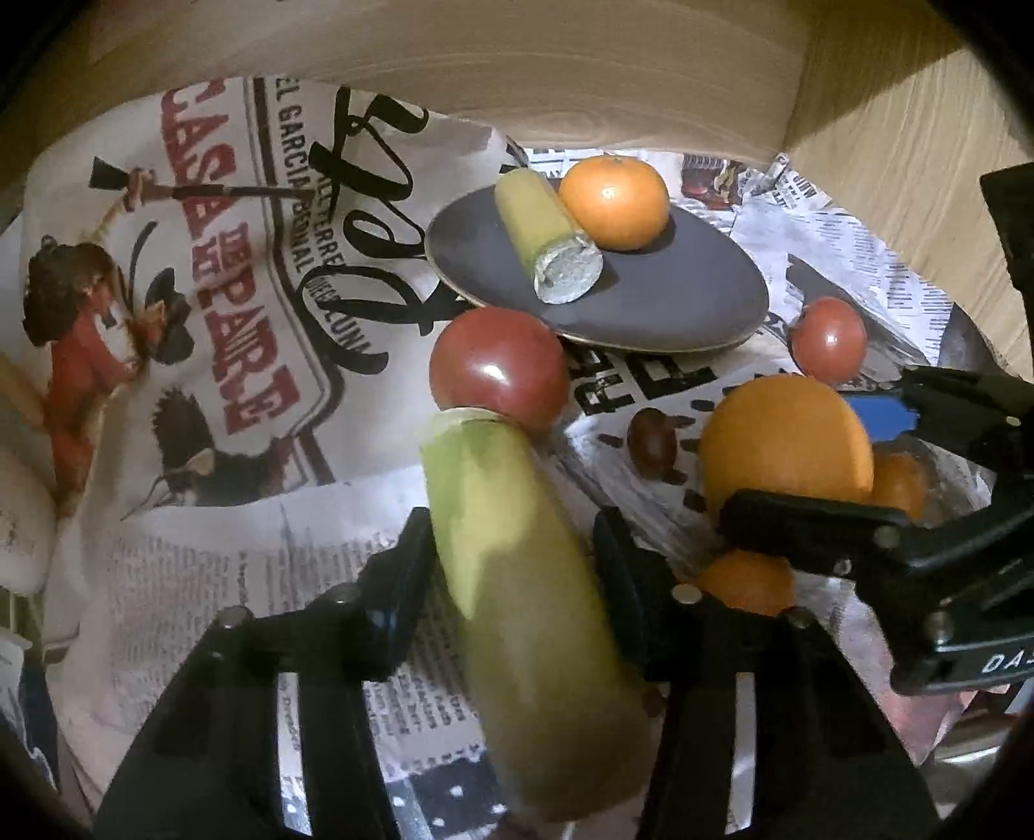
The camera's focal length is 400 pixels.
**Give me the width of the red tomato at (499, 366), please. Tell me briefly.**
Somewhere near 0.045m.

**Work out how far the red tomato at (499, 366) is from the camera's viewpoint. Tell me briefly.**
About 0.118m from the camera.

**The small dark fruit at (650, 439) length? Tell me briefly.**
Somewhere around 0.026m.

